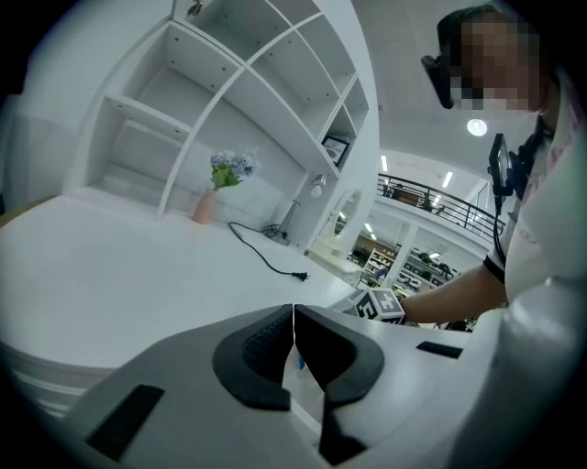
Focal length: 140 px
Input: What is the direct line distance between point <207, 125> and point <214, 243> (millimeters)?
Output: 484 mm.
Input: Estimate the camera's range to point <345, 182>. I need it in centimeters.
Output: 130.9 cm.
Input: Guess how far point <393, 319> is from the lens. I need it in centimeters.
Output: 19.4 cm.
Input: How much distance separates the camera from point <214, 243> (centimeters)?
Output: 36.6 cm.
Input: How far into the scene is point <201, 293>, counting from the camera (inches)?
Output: 6.9 in.
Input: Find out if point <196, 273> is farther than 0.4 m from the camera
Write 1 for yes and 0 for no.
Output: 0
